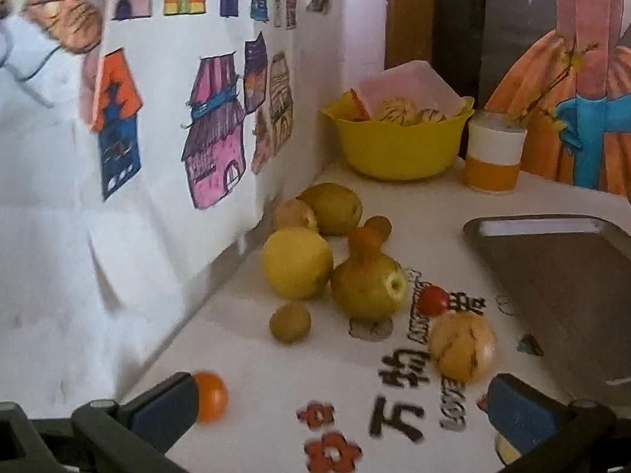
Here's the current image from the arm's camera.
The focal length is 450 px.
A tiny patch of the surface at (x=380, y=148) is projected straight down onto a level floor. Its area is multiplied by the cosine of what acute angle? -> About 67°.
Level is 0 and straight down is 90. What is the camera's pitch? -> About 26°.
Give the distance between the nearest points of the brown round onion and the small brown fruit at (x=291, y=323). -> About 8 centimeters.
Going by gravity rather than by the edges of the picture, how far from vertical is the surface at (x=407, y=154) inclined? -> About 23°.
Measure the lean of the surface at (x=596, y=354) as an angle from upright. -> About 88°.
